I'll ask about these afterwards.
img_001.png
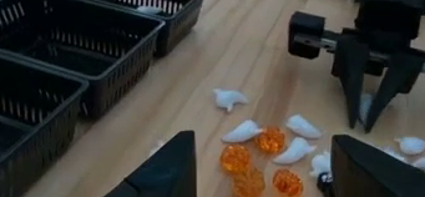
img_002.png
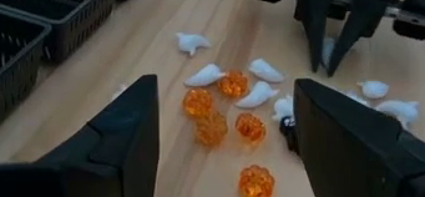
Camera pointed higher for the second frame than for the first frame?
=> no
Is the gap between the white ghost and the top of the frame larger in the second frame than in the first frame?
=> no
